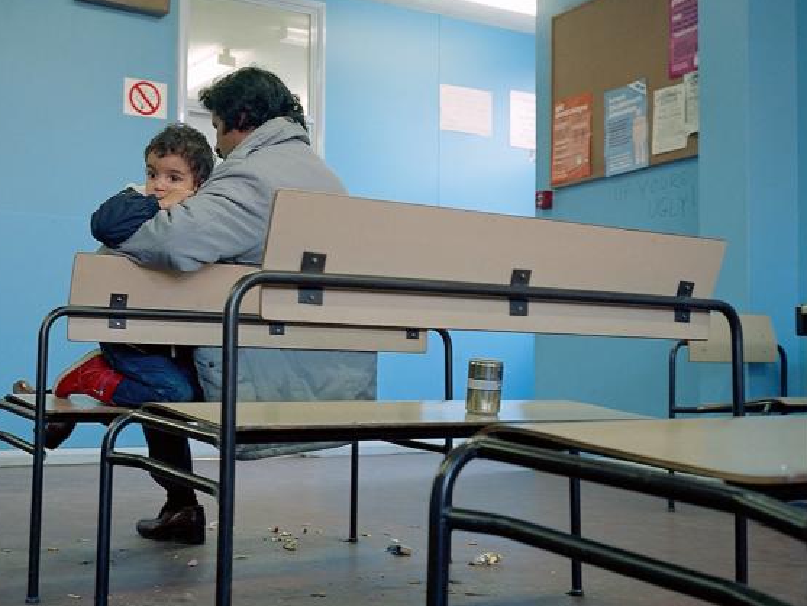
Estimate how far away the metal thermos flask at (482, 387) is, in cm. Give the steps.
Edges: (486, 358), (482, 417)
Actual size ≈ 10.3 cm
Apparent size = √((486 - 482)² + (417 - 358)²) = 59 px
Focal length ≈ 1060 px
Distance = focal length × actual size / apparent size = 1060 × 10.3 / 59 = 185.1 cm
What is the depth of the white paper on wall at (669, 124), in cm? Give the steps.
Edges: (669, 85), (669, 153)
Actual size ≈ 29.6 cm
Apparent size = 153 - 85 = 68 px
Distance = focal length × actual size / apparent size = 1060 × 29.6 / 68 = 461.4 cm
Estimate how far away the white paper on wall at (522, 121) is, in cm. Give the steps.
Edges: (522, 91), (522, 150)
Actual size ≈ 38.4 cm
Apparent size = 150 - 91 = 59 px
Distance = focal length × actual size / apparent size = 1060 × 38.4 / 59 = 689.9 cm
